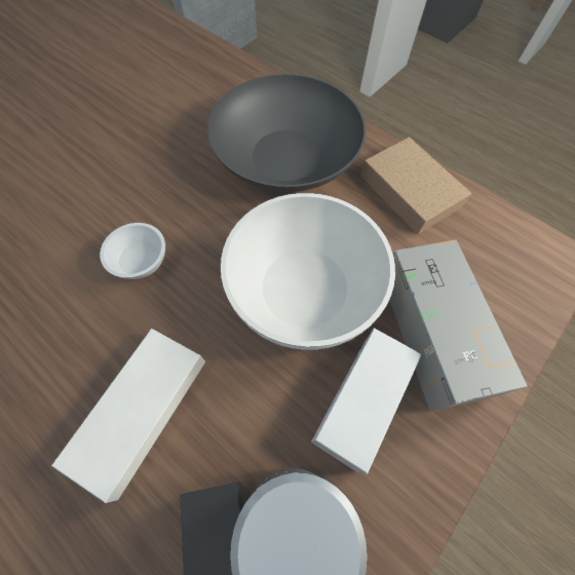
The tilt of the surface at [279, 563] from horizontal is 0 degrees.
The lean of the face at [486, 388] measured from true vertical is 90 degrees.
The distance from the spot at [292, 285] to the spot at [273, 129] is 22.1 cm.
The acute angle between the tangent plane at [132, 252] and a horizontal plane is 0 degrees.
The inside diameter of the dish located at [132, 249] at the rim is 5.6 cm.
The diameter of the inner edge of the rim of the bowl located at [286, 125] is 17.1 cm.
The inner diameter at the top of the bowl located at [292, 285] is 14.3 cm.
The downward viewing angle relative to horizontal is 65 degrees.
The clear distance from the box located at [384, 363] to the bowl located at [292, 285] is 0.4 cm.
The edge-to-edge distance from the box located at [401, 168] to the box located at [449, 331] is 4.1 cm.
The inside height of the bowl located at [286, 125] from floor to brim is 4.3 cm.
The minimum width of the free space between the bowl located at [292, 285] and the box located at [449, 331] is 0.5 cm.
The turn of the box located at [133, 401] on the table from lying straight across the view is 62 degrees.
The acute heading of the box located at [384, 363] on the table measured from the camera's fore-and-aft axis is 30 degrees.
